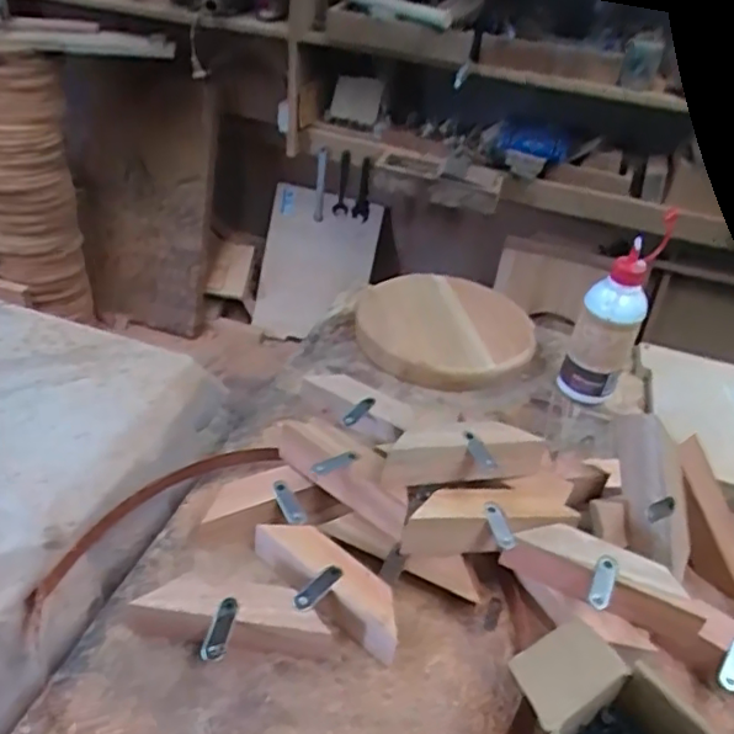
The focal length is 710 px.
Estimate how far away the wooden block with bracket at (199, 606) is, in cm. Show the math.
Edges: (126, 608), (333, 638)
Physical span ~ 16.9 cm
Apparent span = sqrt((333 - 126)**2 + (638 - 608)**2) = 209 px
Depth = focal length * physical span / apparent span = 710 * 16.9 / 209 = 57.4 cm
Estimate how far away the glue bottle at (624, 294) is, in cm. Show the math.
Edges: (669, 210), (602, 403)
Physical span ~ 24.8 cm
Apparent span = sqrt((669 - 602)**2 + (403 - 210)**2) = 204 px
Depth = focal length * physical span / apparent span = 710 * 24.8 / 204 = 86.3 cm
